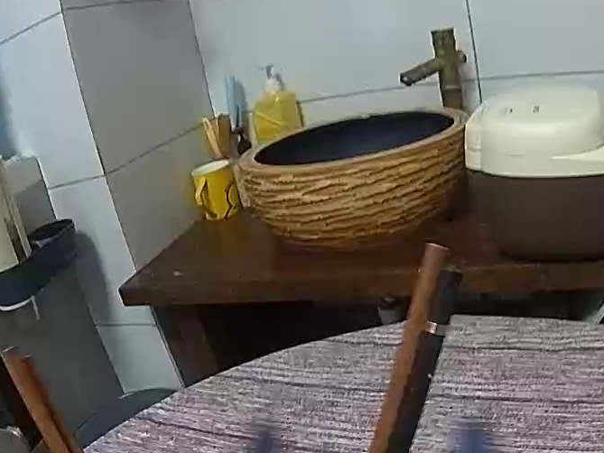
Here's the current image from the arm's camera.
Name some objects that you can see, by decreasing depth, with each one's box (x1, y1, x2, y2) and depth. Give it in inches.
- yellow soap bottle: [249, 64, 303, 146], 42.6 in
- yellow mug: [192, 159, 242, 221], 42.4 in
- bronze faucet: [400, 27, 466, 111], 37.1 in
- woven vessel sink: [241, 110, 465, 250], 29.1 in

